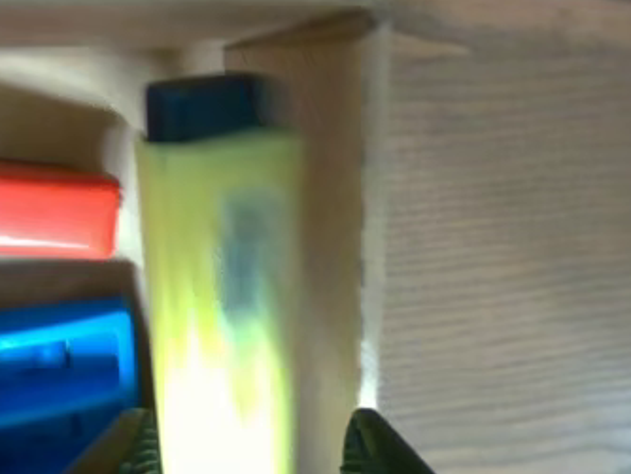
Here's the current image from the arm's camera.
- If the centre marker had to be moved to sit on the box located at x=116, y=6, should the marker go left or right? Format: JSON
- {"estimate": "left"}
- To drag the box located at x=116, y=6 toward the middle of the image, which side of it do you hold, right or left? Format: JSON
- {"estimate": "right"}
